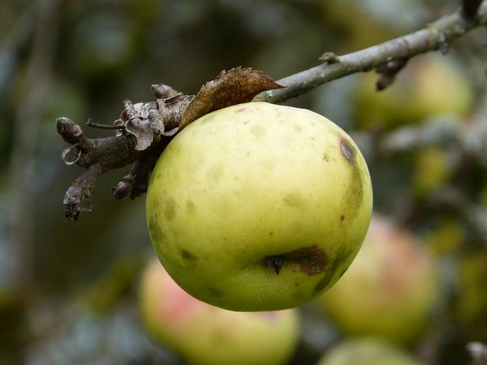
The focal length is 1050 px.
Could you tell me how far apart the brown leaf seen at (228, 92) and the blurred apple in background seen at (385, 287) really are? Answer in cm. Somewhere around 27.9 cm.
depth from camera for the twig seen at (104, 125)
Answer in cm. Close to 29.9 cm.
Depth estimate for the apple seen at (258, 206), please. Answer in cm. Depth: 29.2 cm.
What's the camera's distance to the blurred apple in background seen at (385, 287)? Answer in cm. Its depth is about 57.9 cm.
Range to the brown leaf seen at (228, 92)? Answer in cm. Somewhere near 32.7 cm.
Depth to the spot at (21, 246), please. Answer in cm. Looks like 68.5 cm.
